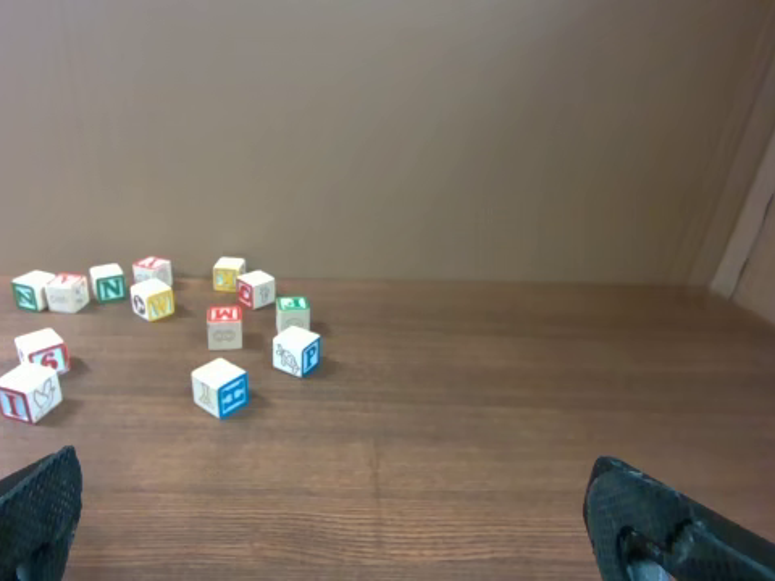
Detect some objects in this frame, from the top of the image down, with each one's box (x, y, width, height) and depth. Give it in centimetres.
- alphabet block: [213, 257, 32, 35], 58.6 cm
- alphabet block: [132, 257, 41, 29], 57.4 cm
- alphabet block: [90, 263, 38, 40], 55.3 cm
- alphabet block: [11, 270, 44, 41], 52.4 cm
- alphabet block: [237, 270, 39, 40], 55.1 cm
- alphabet block: [45, 273, 45, 40], 52.5 cm
- alphabet block: [131, 278, 43, 43], 52.3 cm
- alphabet block: [276, 297, 34, 35], 50.1 cm
- alphabet block: [207, 305, 35, 45], 47.7 cm
- alphabet block: [273, 326, 48, 52], 44.3 cm
- alphabet block: [15, 328, 54, 46], 42.2 cm
- alphabet block: [192, 358, 58, 62], 38.7 cm

